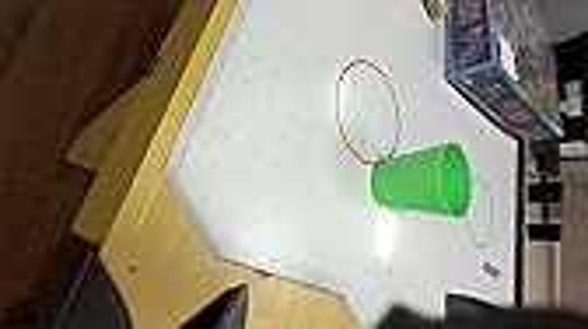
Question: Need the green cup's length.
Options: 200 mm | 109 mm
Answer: 109 mm

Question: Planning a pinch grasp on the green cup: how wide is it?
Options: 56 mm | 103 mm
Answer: 56 mm

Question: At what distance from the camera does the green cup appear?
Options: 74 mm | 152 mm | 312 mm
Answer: 312 mm

